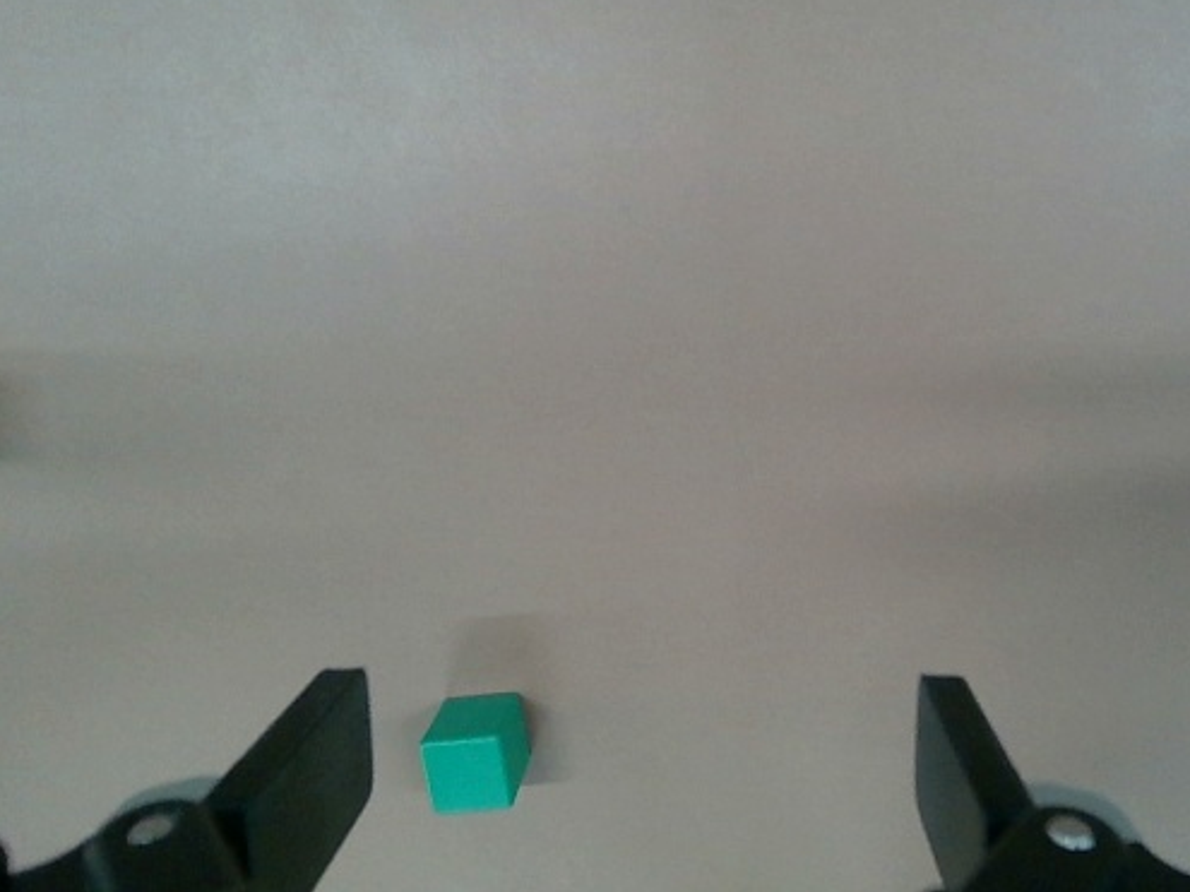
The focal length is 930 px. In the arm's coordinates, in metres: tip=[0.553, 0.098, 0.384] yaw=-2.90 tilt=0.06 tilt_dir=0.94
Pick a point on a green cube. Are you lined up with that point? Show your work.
Green cube: pixel (477, 746)
Where the gripper would land: (719, 361)
Error right in the picture ≈ -0.143 m
Error up in the picture ≈ -0.219 m
Picture right, in the arm's axes = (cos(yaw), sin(yaw)) = (cos(-2.90), sin(-2.90)) = (-0.971, -0.239)
Picture up, in the arm's axes = (-sin(yaw), cos(yaw)) = (0.239, -0.971)
Move = error right × picture right + error up × picture up = -0.143 × (-0.971, -0.239) + (-0.219) × (0.239, -0.971) = (0.087, 0.247) m
Goal = tip + move = (0.553, 0.098) + (0.087, 0.247) = (0.640, 0.345) m
Distance to move = √(0.087² + 0.247²) = 0.262 m
Lined up (within 0.02 m)? 0.262 ≥ 0.02, so no
